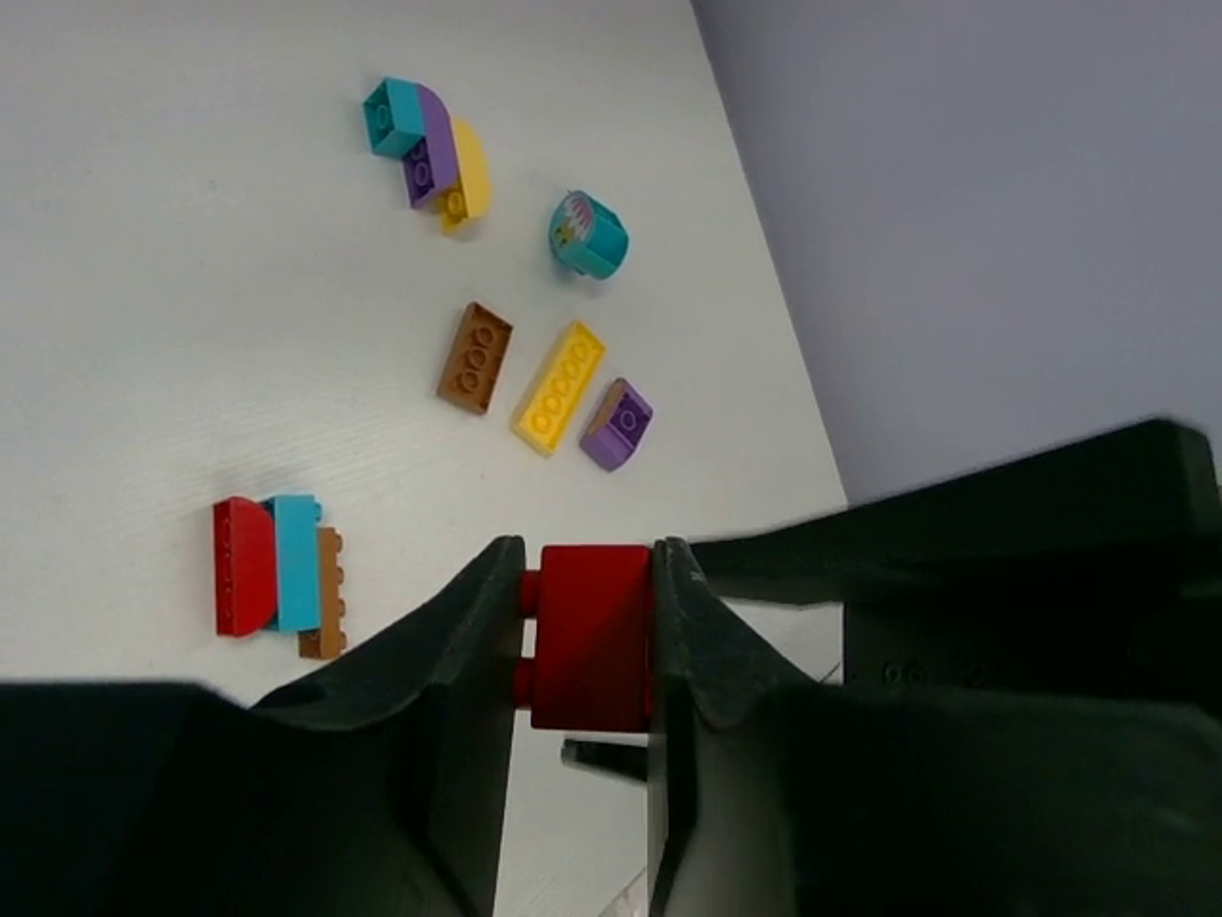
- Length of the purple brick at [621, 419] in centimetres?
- From one end to the other, the purple brick at [621, 419] is roughly 5.7 cm.
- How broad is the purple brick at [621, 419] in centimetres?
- For the purple brick at [621, 419], the width is 3.5 cm.
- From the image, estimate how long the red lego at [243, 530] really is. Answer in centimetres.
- In real life, the red lego at [243, 530] is about 6.0 cm long.
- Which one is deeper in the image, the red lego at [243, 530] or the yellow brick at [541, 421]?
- Between the yellow brick at [541, 421] and the red lego at [243, 530], the one lying at greater depth is the yellow brick.
